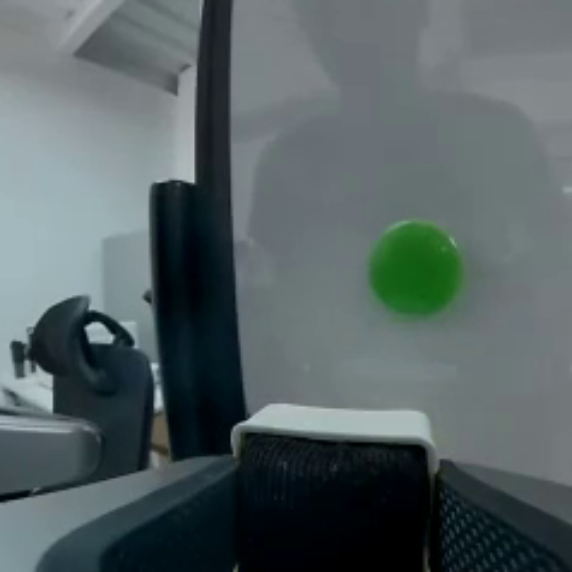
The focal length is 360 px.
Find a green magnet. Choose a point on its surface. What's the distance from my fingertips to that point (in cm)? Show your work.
Where the fingertips would meet: at (319, 447), depth ≈ 10.7 cm
Green magnet: at (414, 265), depth ≈ 11.5 cm
Forward = object depth - fingertip depth = 11.5 - 10.7 = 0.8 cm
Right of the fingertips ≈ 3.0 cm
Down from the fingertips ≈ -5.7 cm
Straight-line distance = √(forward² + right² + down²) = √(0.8² + 3.0² + (-5.7)²) = 6.5 cm
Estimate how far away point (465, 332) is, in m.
0.116
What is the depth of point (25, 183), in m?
1.793
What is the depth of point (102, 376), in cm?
58.2
